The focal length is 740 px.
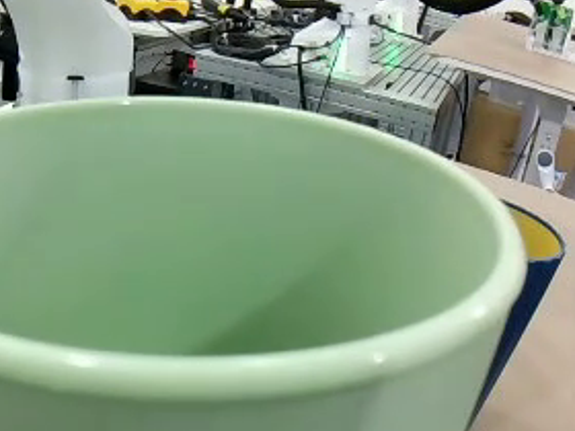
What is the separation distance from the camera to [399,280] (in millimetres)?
111

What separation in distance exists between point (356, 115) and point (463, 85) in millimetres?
675

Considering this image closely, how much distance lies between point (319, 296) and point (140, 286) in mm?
31

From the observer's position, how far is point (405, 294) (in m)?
0.109

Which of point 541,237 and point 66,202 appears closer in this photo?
point 66,202

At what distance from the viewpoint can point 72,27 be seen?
61.5cm

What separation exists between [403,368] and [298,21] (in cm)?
207.9

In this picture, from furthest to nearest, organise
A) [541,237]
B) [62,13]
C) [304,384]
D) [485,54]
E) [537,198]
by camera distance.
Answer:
[485,54] > [537,198] > [62,13] > [541,237] > [304,384]

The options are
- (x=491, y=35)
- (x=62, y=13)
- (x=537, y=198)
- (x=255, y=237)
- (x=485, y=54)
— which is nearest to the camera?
(x=255, y=237)

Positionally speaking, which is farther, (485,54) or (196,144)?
(485,54)

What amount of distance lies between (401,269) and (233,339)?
38mm

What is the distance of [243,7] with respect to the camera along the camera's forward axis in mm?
2175

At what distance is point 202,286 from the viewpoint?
0.130m

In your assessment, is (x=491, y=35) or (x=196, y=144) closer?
(x=196, y=144)

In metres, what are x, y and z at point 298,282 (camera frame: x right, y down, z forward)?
(0.002, 0.011, 0.126)

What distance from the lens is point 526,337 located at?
0.490 m

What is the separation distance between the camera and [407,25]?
2.450 meters

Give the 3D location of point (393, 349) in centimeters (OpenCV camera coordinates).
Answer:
(0.9, 1.1, 6.0)

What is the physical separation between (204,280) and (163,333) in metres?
0.013

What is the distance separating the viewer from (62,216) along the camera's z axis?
118mm

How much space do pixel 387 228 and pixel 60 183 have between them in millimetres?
52

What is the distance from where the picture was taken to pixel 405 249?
0.359ft

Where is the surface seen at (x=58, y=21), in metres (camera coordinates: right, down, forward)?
(-0.192, -0.171, 0.607)
